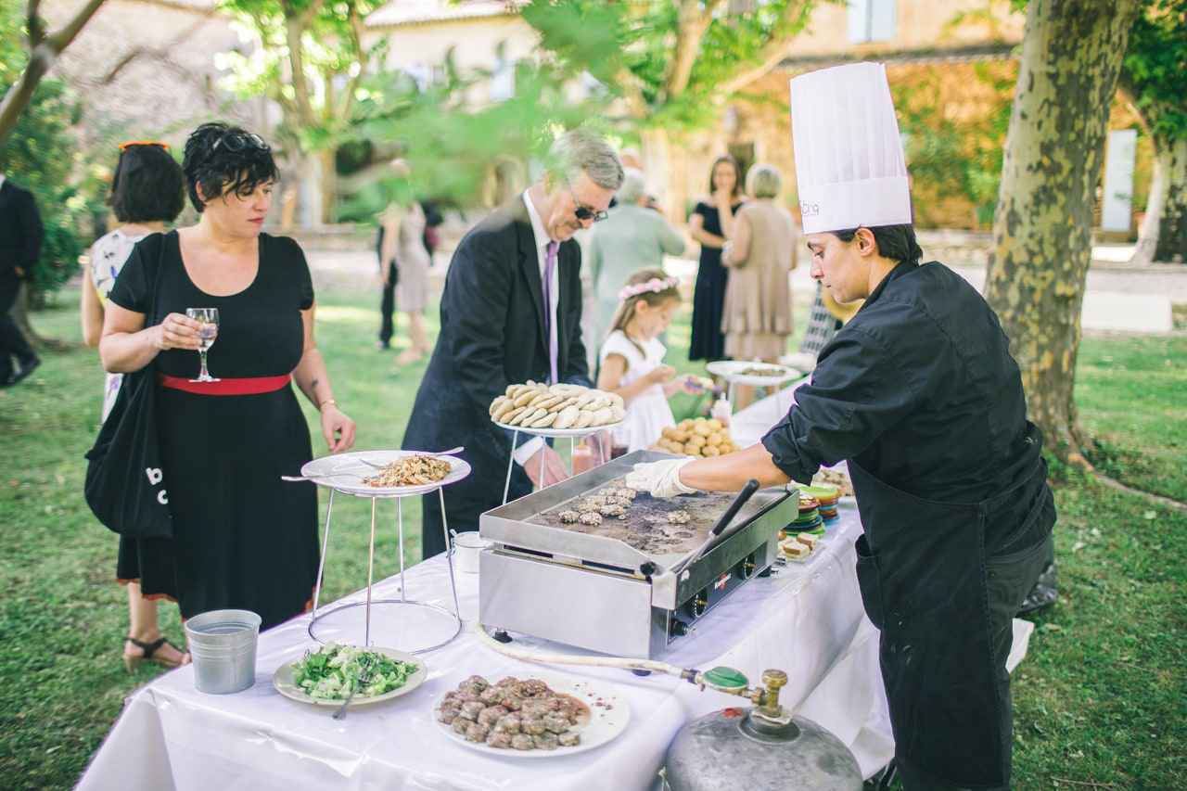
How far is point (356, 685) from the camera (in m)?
1.701
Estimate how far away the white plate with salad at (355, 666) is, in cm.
171.8
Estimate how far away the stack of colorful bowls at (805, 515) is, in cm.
268.6
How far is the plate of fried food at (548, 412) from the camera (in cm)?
240.4
